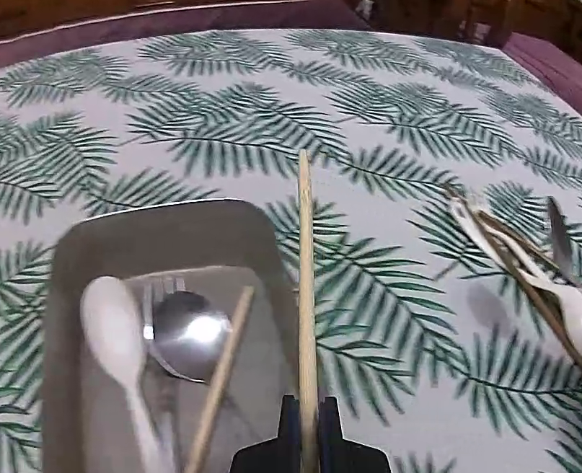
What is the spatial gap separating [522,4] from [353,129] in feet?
4.459

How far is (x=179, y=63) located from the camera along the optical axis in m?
0.522

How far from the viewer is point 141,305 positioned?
0.843ft

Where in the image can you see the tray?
(167,221)

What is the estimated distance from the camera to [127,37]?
0.910 m

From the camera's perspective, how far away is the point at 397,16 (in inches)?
37.43

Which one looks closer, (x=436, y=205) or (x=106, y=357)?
(x=106, y=357)

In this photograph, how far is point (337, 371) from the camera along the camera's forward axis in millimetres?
238

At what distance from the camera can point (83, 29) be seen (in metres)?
0.970

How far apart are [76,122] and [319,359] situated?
350 millimetres

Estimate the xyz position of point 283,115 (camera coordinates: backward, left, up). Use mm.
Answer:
(-437, 9, 123)

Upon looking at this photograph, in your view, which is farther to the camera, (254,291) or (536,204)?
(536,204)

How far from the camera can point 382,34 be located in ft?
2.207

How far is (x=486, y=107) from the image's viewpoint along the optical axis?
0.515 meters

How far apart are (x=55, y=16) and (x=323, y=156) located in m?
1.098

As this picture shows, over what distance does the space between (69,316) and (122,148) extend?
0.662 ft

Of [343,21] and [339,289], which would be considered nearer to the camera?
[339,289]

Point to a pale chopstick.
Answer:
[306, 272]

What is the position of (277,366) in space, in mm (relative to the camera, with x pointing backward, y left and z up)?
(-236, 8, -71)
